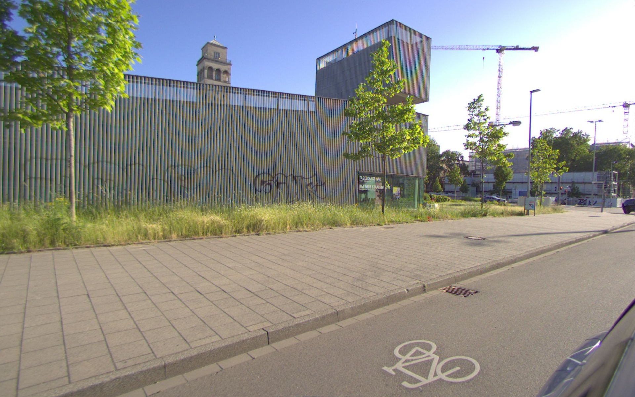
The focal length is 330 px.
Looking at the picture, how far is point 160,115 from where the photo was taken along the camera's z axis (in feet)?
49.2

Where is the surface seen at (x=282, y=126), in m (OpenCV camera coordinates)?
(-1.74, -3.72, 18.70)

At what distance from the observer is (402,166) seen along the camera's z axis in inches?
974

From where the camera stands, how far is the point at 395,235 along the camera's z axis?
33.0 ft

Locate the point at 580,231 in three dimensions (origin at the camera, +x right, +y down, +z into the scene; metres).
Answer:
(11.04, 1.45, 13.57)

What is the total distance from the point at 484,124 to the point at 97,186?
898 inches

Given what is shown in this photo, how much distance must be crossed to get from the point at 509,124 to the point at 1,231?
24.4 metres

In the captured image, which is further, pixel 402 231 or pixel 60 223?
pixel 402 231

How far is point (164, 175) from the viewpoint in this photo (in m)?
15.2

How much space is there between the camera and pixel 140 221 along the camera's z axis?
8.78m

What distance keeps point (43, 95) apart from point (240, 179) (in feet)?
32.8

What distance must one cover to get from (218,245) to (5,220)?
4.88 metres

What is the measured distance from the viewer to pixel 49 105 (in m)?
7.92

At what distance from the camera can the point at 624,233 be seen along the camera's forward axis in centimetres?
1444

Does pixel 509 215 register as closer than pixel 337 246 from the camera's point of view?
No

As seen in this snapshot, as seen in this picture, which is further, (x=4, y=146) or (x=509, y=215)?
(x=509, y=215)

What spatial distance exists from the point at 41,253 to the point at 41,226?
0.86 m

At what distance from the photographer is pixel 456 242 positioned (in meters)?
9.34

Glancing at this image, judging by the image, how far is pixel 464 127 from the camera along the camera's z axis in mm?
23338

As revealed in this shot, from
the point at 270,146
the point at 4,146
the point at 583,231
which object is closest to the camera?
the point at 4,146

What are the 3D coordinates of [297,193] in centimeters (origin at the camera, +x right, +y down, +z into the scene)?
(-95, -6, 1941)

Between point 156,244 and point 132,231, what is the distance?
909mm

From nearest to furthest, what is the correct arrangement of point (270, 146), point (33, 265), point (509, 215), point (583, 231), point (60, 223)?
point (33, 265) < point (60, 223) < point (583, 231) < point (270, 146) < point (509, 215)
